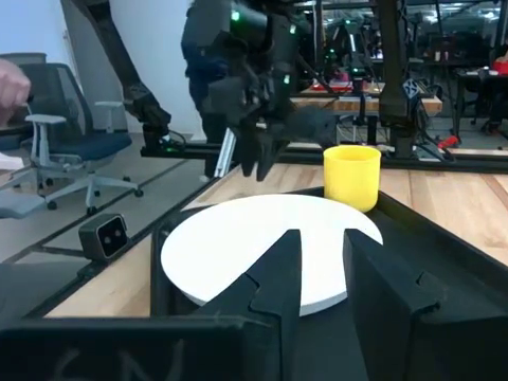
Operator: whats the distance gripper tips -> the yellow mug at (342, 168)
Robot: 40.4 centimetres
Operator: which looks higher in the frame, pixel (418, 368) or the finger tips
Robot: the finger tips
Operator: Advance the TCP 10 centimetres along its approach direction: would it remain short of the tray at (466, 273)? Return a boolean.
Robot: true
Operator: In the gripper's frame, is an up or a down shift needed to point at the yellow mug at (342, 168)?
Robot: down
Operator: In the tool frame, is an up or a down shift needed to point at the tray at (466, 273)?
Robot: down
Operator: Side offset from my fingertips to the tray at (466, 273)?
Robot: 17.6 centimetres right
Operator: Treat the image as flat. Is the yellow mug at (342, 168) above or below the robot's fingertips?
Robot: above
